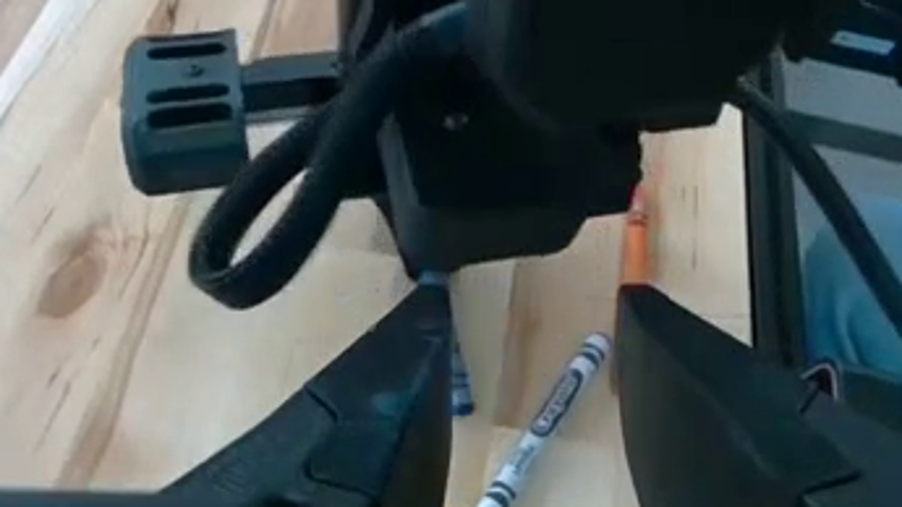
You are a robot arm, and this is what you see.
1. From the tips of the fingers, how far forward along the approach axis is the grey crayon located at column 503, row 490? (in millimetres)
127 millimetres
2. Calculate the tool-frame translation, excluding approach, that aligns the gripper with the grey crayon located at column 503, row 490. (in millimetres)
right: 2 millimetres, down: 132 millimetres
